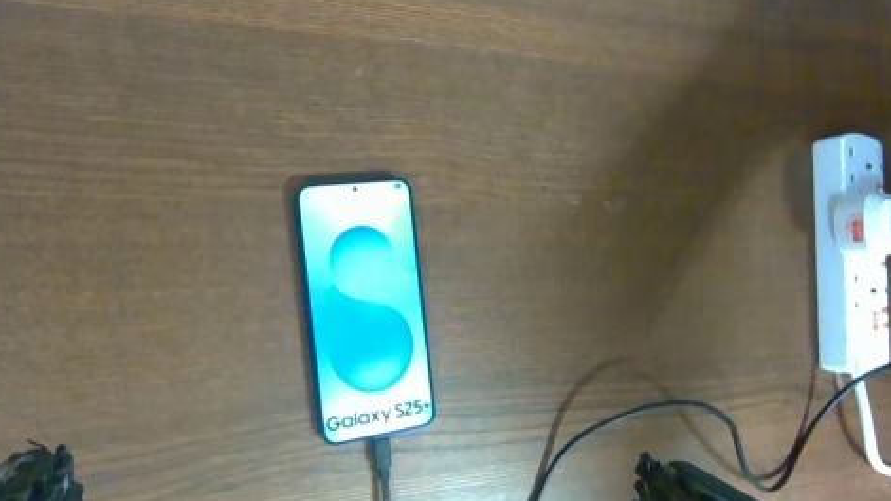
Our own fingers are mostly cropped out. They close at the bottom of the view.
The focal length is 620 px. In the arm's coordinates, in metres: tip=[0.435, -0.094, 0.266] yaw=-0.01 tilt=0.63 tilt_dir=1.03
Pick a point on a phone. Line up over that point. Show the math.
Phone: pixel (359, 249)
Spot straight below the gripper: (200, 361)
Error right in the picture ≈ 0.092 m
Error up in the picture ≈ 0.069 m
Picture right, in the arm's axes = (cos(yaw), sin(yaw)) = (cos(-0.01), sin(-0.01)) = (1.000, -0.010)
Picture up, in the arm's axes = (-sin(yaw), cos(yaw)) = (0.010, 1.000)
Move = error right × picture right + error up × picture up = 0.092 × (1.000, -0.010) + 0.069 × (0.010, 1.000) = (0.093, 0.068) m
Target = tip + move = (0.435, -0.094) + (0.093, 0.068) = (0.528, -0.026) m
Distance to move = √(0.093² + 0.068²) = 0.115 m
Lined up to begin with (within 0.02 m)? 0.115 ≥ 0.02, so no
